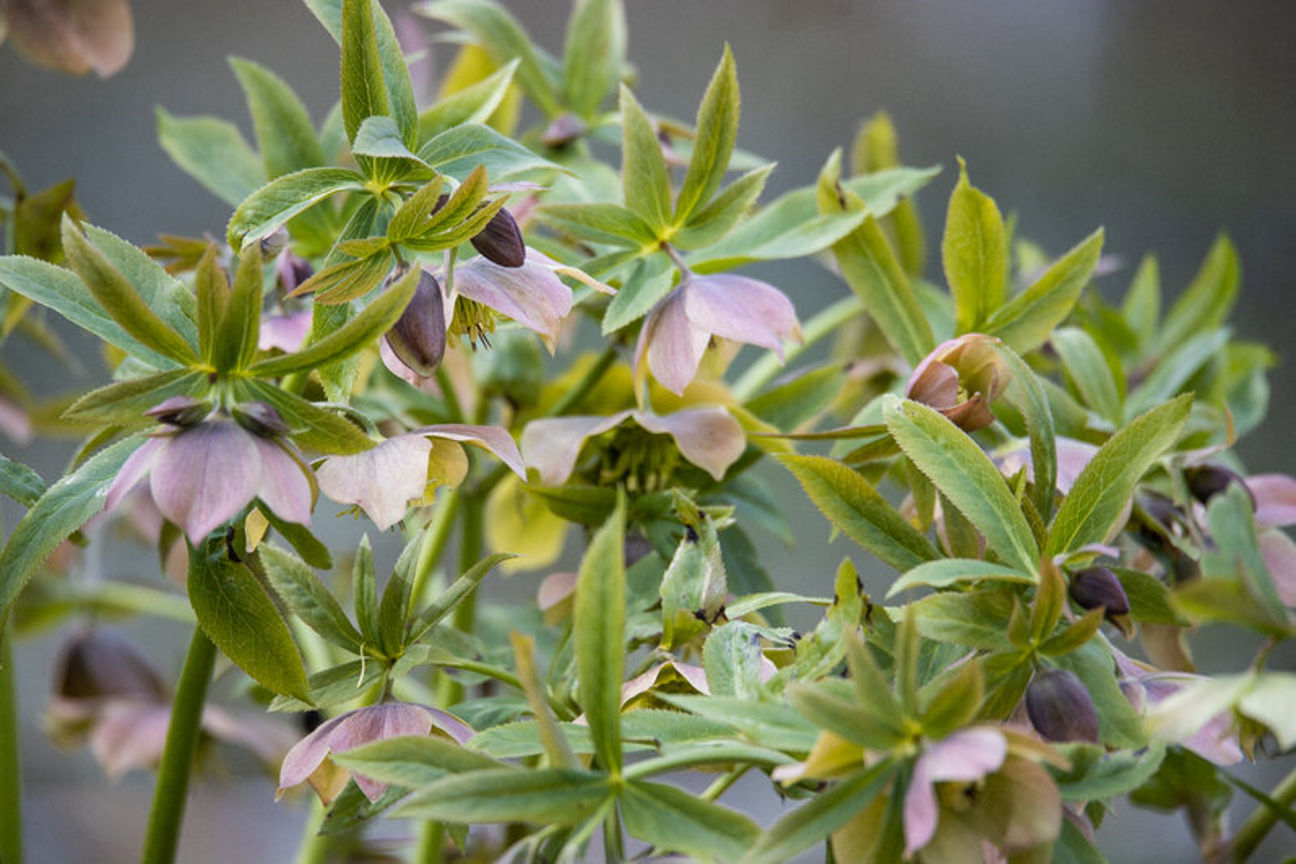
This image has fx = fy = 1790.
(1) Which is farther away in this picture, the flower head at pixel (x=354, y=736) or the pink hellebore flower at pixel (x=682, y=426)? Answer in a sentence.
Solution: Given the flower head at pixel (x=354, y=736) and the pink hellebore flower at pixel (x=682, y=426), the farther one from the lens is the pink hellebore flower.
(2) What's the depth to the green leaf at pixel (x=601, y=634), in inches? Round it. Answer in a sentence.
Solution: The distance between the lens and the green leaf at pixel (x=601, y=634) is 14 inches.
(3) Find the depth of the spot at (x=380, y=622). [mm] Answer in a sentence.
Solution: The estimated depth of the spot at (x=380, y=622) from the camera is 396 millimeters.
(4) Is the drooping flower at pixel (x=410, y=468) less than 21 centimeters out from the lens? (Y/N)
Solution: N.
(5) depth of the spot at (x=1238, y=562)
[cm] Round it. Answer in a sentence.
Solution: Measured from the camera, the spot at (x=1238, y=562) is 32 centimeters away.
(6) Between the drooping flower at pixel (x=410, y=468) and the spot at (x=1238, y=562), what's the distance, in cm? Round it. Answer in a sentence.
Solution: Between the drooping flower at pixel (x=410, y=468) and the spot at (x=1238, y=562), the distance is 17 centimeters.
